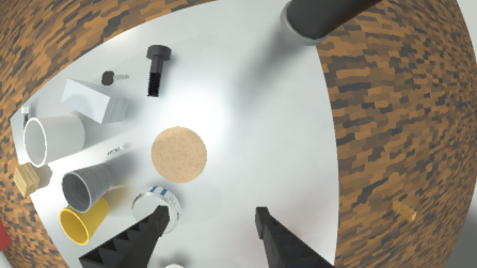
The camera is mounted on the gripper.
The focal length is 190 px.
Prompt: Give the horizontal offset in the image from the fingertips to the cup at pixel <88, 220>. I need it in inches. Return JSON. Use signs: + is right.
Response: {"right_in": -8.8}

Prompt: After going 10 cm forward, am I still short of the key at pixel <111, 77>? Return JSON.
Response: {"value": true}

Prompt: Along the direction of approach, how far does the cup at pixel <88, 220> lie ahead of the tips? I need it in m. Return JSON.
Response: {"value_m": 0.099}

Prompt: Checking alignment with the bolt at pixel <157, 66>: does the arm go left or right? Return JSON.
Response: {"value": "left"}

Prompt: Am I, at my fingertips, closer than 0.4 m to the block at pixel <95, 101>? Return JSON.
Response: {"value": true}

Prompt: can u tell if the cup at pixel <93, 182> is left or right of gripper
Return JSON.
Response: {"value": "left"}

